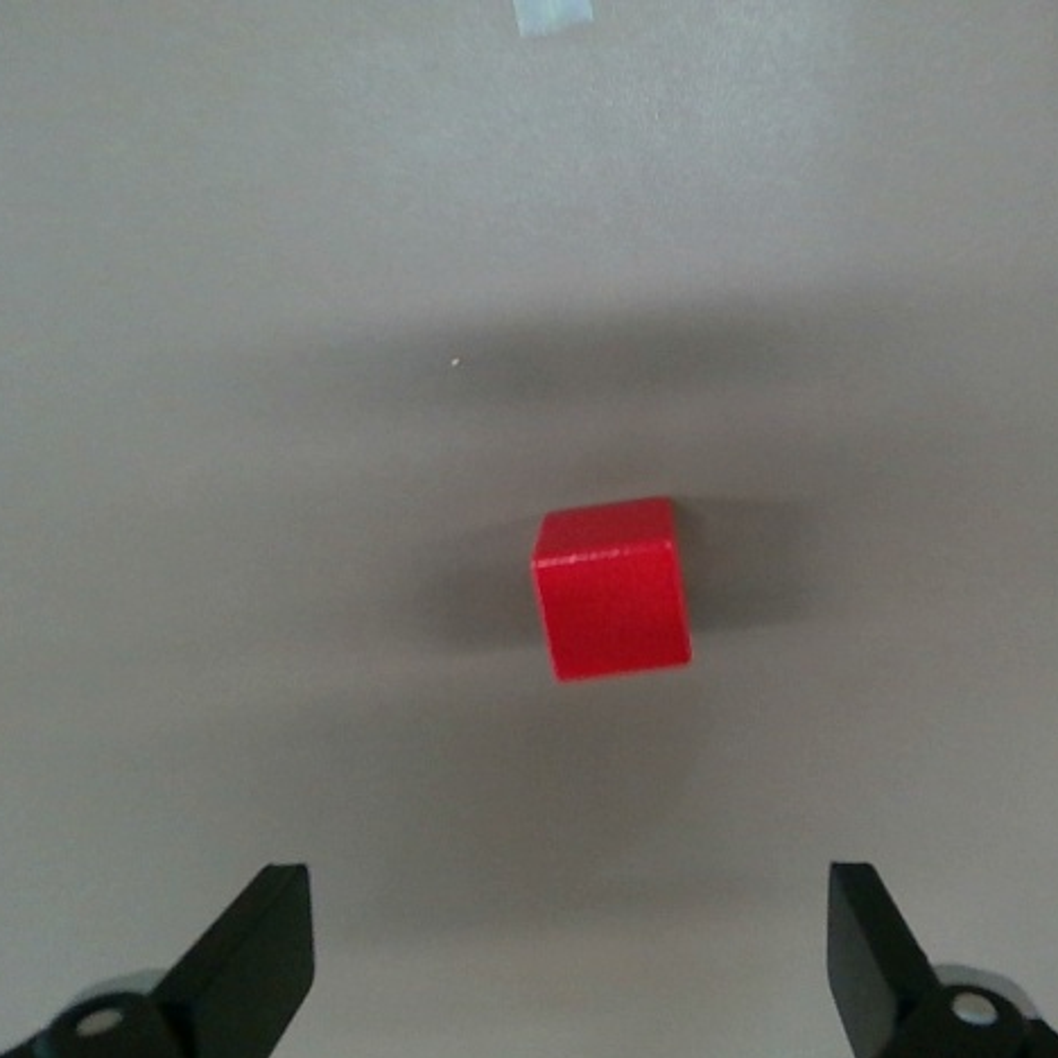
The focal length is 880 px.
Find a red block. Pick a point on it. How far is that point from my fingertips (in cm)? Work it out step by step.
Where the fingertips would meet: at (571, 883), depth ≈ 16.4 cm
Red block: at (613, 591), depth ≈ 29.8 cm
Ahead = object depth - fingertip depth = 29.8 - 16.4 = 13.4 cm
Right of the fingertips ≈ 0.6 cm
Down from the fingertips ≈ -4.9 cm
Straight-line distance = √(ahead² + right² + down²) = √(13.4² + 0.6² + (-4.9)²) = 14.3 cm
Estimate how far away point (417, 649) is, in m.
0.36
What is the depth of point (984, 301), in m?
0.31
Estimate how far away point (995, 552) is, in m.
0.35
